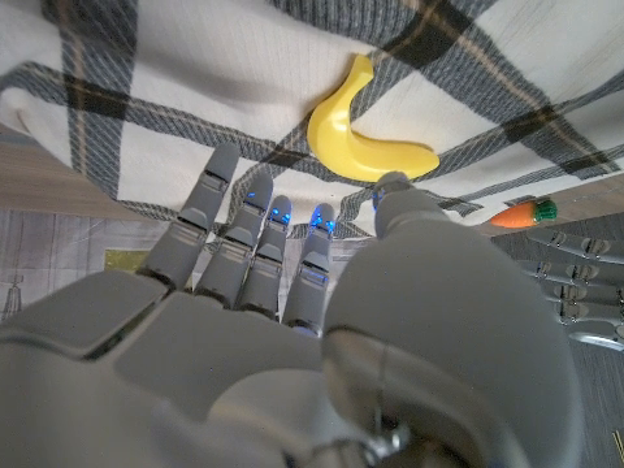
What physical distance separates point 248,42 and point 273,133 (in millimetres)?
96

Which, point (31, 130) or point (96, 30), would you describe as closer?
point (96, 30)

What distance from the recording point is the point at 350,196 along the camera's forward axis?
44.7cm

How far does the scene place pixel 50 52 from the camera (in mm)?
155

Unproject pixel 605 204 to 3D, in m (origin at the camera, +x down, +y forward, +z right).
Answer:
(-0.048, 0.590, 0.526)

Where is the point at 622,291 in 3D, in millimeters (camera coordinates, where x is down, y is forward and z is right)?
(50, 301, 285)

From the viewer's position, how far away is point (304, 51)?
6.86 inches

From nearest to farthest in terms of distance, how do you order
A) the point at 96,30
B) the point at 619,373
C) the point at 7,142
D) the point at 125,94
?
the point at 96,30 < the point at 125,94 < the point at 7,142 < the point at 619,373

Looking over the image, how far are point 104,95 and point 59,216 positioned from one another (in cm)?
38.4

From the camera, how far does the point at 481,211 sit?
56.5cm

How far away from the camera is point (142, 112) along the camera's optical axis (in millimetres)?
214

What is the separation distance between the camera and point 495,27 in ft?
0.575

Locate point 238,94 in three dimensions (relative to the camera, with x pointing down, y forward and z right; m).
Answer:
(-0.091, 0.203, -0.053)

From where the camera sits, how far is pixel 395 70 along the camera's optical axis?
19.8 centimetres

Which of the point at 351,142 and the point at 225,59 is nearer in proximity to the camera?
the point at 225,59

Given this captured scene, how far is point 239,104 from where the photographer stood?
0.215 m

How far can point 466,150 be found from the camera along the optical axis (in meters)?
0.322

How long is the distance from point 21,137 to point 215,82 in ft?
0.666

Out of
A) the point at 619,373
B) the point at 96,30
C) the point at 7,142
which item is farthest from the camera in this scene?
the point at 619,373

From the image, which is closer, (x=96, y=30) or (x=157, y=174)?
(x=96, y=30)

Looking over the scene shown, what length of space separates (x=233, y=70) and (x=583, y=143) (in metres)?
0.354

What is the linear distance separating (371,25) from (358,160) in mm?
114

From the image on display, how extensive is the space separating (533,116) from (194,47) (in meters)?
0.272
